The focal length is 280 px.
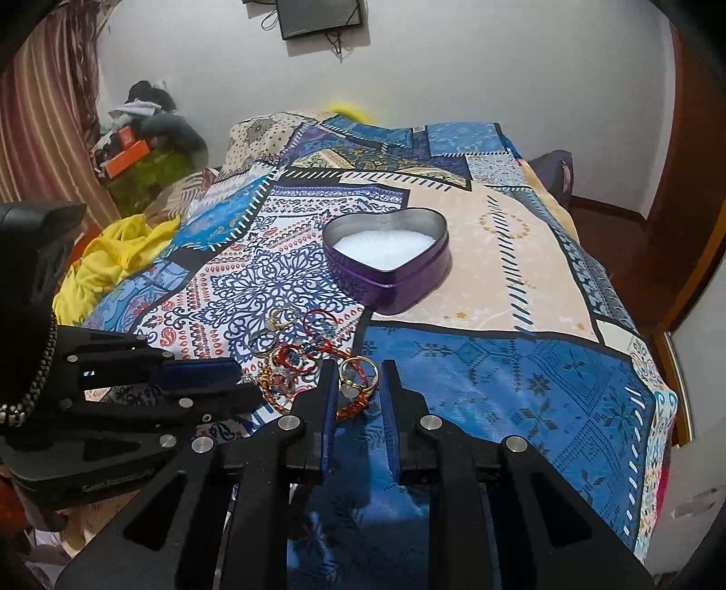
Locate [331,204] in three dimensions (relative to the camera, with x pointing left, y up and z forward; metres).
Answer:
(0.024, 0.105, 0.293)

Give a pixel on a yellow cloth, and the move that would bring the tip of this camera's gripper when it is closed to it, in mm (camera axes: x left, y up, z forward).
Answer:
(114, 259), offset (566, 134, 347)

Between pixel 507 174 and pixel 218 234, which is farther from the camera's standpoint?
pixel 507 174

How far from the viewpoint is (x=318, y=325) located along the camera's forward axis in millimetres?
190

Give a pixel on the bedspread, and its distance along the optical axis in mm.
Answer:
(522,372), 126 mm

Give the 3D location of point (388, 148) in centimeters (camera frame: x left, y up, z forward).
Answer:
(-8.9, 38.7, 63.7)

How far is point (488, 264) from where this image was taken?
207mm

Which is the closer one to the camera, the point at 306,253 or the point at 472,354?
the point at 472,354

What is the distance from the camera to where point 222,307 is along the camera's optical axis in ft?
0.672

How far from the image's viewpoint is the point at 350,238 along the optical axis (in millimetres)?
232

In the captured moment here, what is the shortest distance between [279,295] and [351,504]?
15.8cm

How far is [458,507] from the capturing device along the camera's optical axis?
0.046 m

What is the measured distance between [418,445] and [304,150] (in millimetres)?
583

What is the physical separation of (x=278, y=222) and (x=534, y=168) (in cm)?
136.1

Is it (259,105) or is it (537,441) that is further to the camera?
(259,105)

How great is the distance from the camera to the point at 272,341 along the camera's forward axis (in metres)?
0.184

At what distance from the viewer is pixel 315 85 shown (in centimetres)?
110.6

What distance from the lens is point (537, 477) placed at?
5.0 centimetres

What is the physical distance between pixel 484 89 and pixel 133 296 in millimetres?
1520

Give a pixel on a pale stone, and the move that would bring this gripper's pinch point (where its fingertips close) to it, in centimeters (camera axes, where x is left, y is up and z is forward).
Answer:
[357,376], offset (-0.1, -0.6, 2.6)
